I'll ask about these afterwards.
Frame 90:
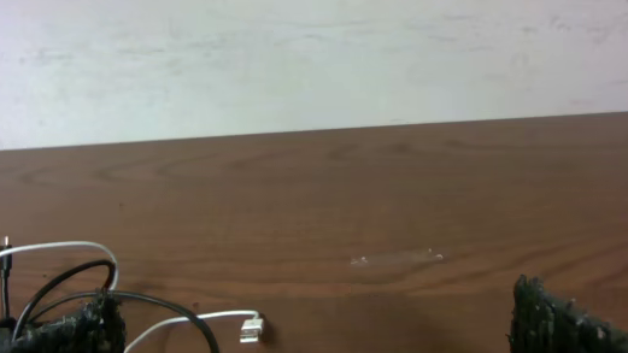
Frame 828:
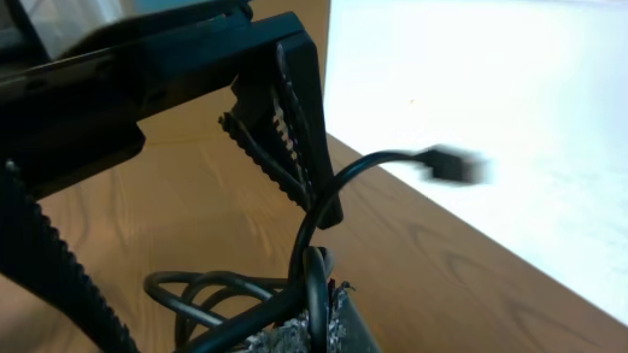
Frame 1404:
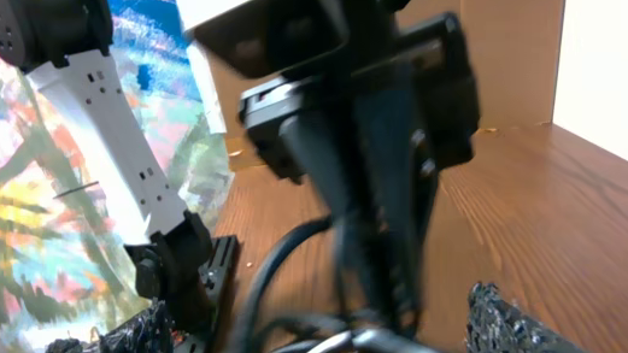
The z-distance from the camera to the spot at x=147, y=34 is 35.4 inches.
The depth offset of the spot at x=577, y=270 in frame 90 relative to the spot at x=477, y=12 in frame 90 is -8.4 inches.
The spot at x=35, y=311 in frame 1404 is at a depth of 50.4 inches.
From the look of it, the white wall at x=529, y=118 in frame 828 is 21.7 inches from the camera.
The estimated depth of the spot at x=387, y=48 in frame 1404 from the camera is 6.2 inches.
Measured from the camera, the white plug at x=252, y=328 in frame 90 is 11.7 inches away.
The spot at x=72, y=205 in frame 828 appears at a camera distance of 25.4 inches.
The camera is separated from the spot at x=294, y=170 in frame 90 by 20.3 inches.
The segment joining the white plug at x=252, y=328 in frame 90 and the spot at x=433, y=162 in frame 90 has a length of 12.7 inches.
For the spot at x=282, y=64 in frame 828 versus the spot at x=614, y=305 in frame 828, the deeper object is the spot at x=614, y=305 in frame 828.
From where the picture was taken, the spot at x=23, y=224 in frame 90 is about 17.6 inches away.
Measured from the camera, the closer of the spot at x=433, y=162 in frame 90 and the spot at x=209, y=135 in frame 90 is the spot at x=433, y=162 in frame 90.
